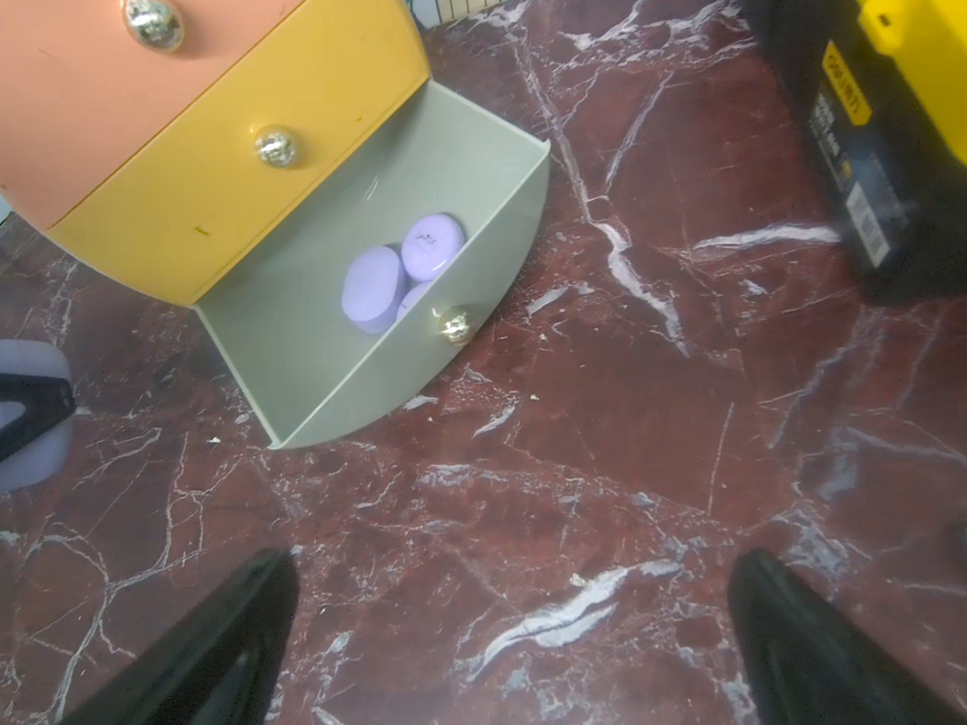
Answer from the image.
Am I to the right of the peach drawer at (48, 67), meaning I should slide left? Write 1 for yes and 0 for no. 1
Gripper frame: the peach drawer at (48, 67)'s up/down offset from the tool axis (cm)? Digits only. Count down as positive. -8.6
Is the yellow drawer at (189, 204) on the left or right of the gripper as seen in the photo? left
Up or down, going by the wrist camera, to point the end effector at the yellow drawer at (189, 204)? up
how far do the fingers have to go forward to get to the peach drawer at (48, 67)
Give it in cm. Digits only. 15.9
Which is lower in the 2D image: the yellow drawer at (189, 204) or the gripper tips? the gripper tips
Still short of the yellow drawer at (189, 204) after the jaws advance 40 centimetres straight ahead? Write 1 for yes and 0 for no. 0
